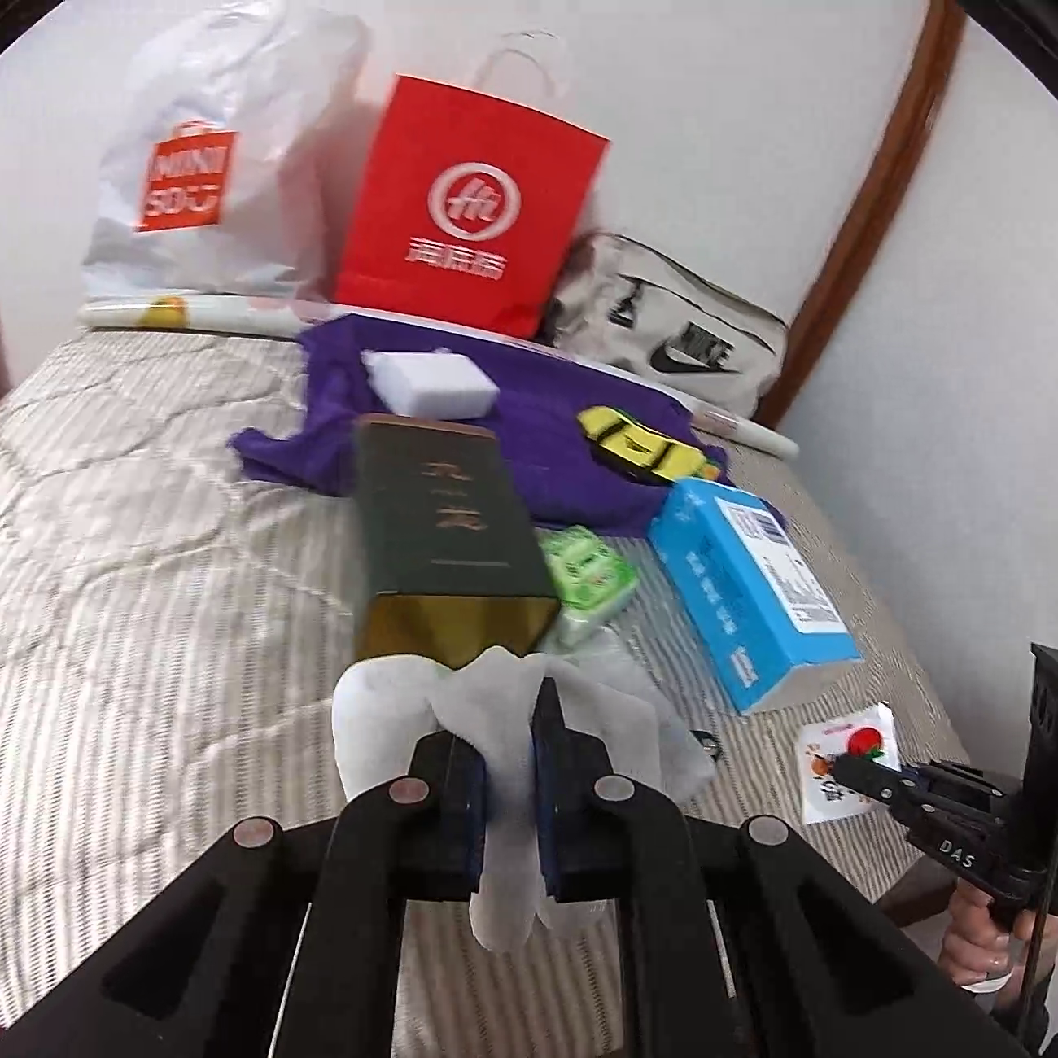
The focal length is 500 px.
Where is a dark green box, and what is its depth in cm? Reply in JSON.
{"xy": [439, 522], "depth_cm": 20.1}
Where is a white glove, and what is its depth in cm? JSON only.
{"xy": [394, 716], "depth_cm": 10.1}
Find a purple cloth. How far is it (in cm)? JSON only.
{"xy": [539, 406], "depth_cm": 44.9}
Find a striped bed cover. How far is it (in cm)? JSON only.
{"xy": [109, 617], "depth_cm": 17.7}
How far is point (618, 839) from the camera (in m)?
0.07
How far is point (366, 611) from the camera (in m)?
0.17
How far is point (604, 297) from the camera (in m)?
0.51
